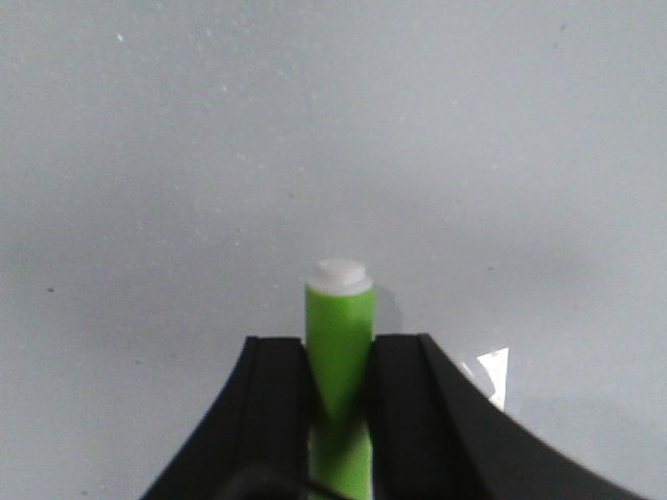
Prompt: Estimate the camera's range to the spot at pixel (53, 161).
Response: 131 millimeters

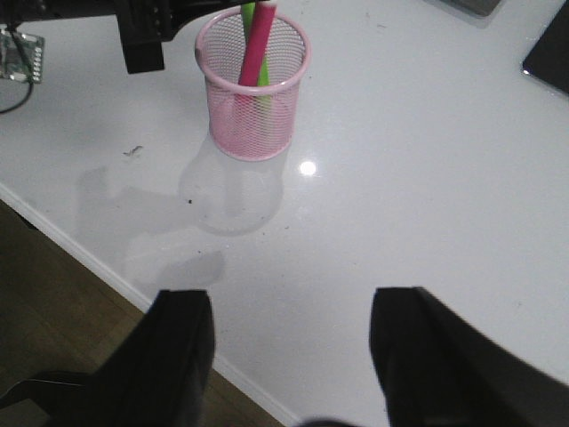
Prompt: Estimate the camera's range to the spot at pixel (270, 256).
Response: 366 millimeters

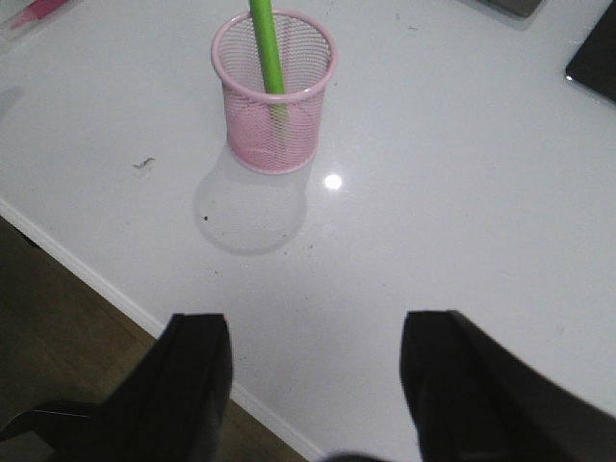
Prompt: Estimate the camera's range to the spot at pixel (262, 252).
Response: 374 millimeters

